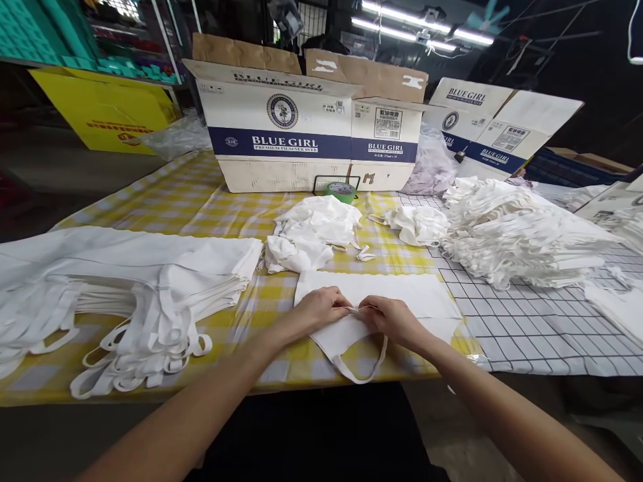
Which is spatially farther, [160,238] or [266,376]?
[160,238]

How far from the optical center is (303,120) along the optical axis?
56.1 centimetres

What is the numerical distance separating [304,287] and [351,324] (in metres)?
0.119

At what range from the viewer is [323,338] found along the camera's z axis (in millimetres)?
343

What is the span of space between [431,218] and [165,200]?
0.700 metres

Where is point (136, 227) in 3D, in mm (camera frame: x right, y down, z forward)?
(-393, -41, 520)

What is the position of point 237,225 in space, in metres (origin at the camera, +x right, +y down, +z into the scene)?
(-0.198, -0.050, 0.552)

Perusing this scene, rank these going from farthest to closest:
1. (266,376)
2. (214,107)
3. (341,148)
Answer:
1. (341,148)
2. (214,107)
3. (266,376)

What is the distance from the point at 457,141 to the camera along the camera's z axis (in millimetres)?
908

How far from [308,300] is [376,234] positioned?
0.331 meters

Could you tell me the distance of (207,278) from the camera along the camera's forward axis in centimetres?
35.8

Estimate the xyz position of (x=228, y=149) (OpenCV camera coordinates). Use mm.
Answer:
(-230, -312, 571)

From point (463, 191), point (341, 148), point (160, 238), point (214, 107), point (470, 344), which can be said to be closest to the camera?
point (470, 344)

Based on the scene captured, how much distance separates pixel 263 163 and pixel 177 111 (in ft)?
7.915

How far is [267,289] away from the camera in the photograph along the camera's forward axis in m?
0.409

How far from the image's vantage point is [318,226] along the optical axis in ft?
1.666

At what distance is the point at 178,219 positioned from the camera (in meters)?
0.553

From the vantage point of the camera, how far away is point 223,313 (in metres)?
0.367

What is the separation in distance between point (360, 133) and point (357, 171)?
0.140 metres

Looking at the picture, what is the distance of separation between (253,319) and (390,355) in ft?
0.745

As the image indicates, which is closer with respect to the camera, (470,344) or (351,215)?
(470,344)

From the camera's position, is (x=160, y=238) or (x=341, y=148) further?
(x=341, y=148)

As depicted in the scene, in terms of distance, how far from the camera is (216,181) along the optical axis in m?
0.730
